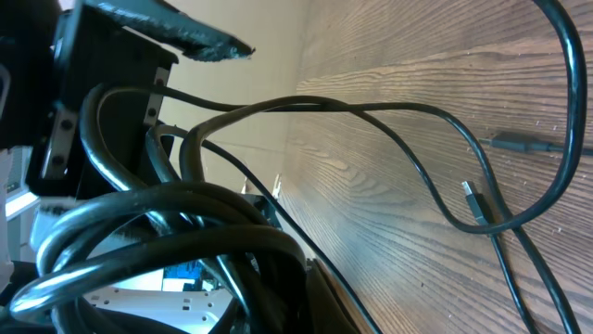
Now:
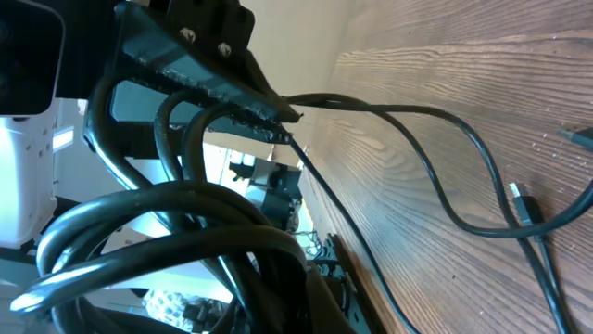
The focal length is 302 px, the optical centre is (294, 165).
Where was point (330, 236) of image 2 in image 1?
[309, 260]
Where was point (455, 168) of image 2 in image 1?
[409, 179]
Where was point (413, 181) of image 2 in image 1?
[376, 196]
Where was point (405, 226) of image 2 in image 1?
[374, 241]
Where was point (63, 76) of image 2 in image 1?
moved
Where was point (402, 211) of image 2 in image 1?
[370, 227]
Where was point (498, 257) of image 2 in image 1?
[455, 259]
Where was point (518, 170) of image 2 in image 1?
[460, 173]
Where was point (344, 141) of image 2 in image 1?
[312, 165]
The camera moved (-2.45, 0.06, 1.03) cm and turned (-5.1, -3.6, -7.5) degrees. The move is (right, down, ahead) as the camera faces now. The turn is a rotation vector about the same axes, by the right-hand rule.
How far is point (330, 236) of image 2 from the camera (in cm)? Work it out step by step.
Same point in image 1: (309, 260)
Lens distortion: small
Corrected for the turn = (309, 260) rotated by (5.1, 3.6, 7.5) degrees = (317, 234)
Disparity in x = 317 - 330 = -13 px
Pixels from centre = 317 - 294 = 23 px
Depth = (focal length * move right - pixels from centre * move ahead) / disparity = (302 * (-2.45) - 23 * 1.03) / (-13) = (-739.9 - 23.69) / (-13) = -763.59 / (-13) = 58.7 cm
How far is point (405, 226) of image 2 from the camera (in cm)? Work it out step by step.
Same point in image 1: (374, 241)
Lens distortion: small
Corrected for the turn = (374, 241) rotated by (5.1, 3.6, 7.5) degrees = (384, 225)
Disparity in x = 384 - 405 = -21 px
Pixels from centre = 384 - 294 = 90 px
Depth = (focal length * move right - pixels from centre * move ahead) / disparity = (302 * (-2.45) - 90 * 1.03) / (-21) = (-739.9 - 92.7) / (-21) = -832.6 / (-21) = 39.6 cm
